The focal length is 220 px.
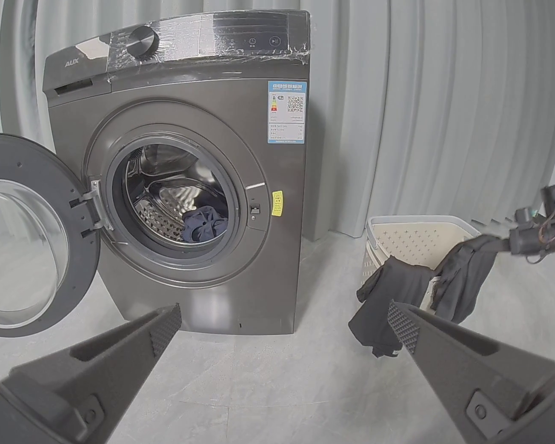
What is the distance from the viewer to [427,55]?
0.728 metres

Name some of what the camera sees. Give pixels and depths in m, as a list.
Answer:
- washer (212,82): 0.321 m

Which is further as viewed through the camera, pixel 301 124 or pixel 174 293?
pixel 174 293

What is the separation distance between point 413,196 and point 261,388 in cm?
113.2

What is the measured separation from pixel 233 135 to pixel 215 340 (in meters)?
0.630

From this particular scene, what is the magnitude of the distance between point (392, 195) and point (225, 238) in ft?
3.002

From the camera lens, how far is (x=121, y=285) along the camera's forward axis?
22.67 inches

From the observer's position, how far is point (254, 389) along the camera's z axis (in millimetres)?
539

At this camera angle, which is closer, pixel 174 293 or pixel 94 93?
pixel 94 93

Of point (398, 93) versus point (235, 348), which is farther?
point (398, 93)

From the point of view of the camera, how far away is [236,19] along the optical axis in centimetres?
27.0

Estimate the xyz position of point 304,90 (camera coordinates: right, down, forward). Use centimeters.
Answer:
(4.6, -22.3, 33.5)

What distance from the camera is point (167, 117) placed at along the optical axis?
359mm

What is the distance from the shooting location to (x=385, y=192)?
1.062m

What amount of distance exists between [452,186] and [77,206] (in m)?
1.590

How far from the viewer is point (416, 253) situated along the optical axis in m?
0.725

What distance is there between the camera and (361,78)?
31.37 inches

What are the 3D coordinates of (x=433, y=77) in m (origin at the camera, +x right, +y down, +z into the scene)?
(0.750, -0.671, 0.773)
